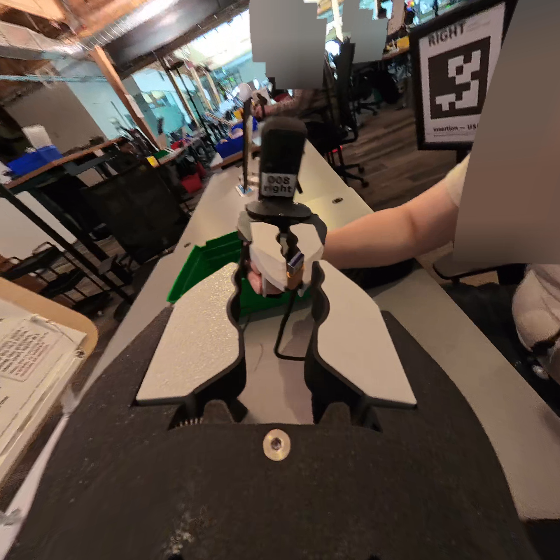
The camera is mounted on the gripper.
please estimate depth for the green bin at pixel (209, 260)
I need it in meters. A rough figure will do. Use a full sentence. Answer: The z-distance from the camera to the green bin at pixel (209, 260) is 0.65m.
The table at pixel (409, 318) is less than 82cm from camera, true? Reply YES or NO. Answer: YES
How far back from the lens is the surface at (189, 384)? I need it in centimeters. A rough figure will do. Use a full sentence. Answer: The distance between the lens and the surface at (189, 384) is 6cm.
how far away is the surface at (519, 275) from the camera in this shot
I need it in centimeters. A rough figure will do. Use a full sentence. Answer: Along the camera's viewing axis, the surface at (519, 275) is 56cm out.
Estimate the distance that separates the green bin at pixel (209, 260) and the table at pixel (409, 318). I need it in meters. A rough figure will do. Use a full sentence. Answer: The 3D distance between the green bin at pixel (209, 260) and the table at pixel (409, 318) comes to 0.50m.
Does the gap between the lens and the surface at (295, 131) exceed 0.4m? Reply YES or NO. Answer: NO
